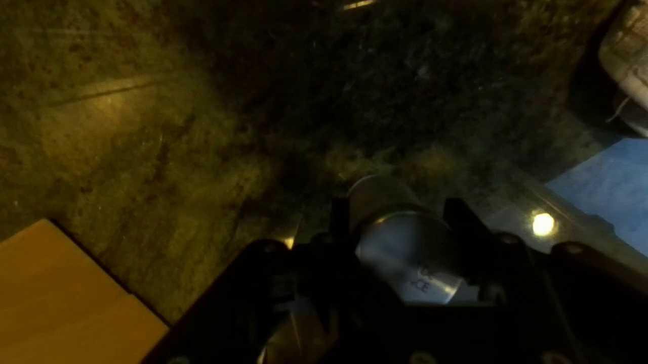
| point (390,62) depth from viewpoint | 245 mm. |
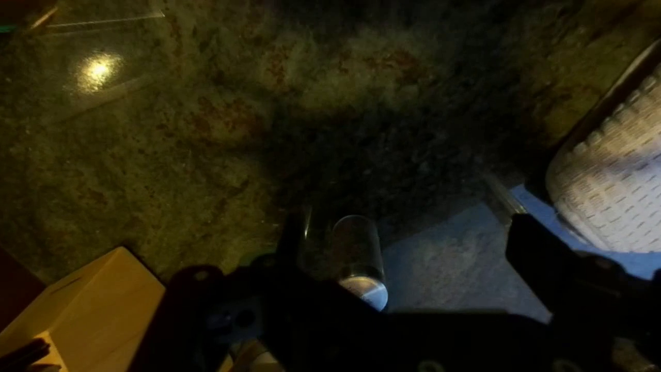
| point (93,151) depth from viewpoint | 338 mm. |
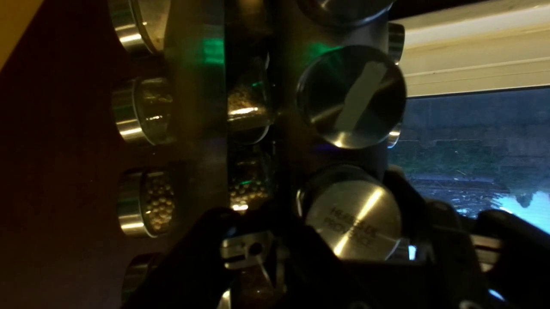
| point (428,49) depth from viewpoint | 357 mm. |
